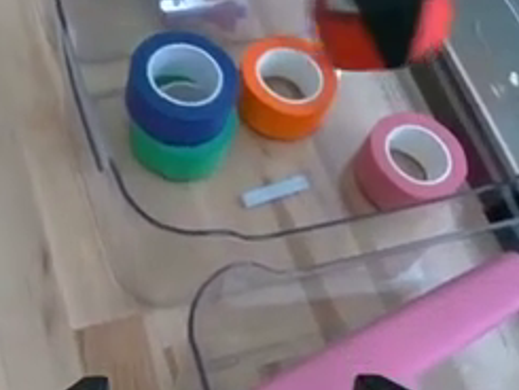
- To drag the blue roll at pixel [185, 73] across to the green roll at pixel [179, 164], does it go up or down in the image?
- Down
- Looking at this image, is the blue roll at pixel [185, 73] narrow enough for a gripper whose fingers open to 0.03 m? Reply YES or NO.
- NO
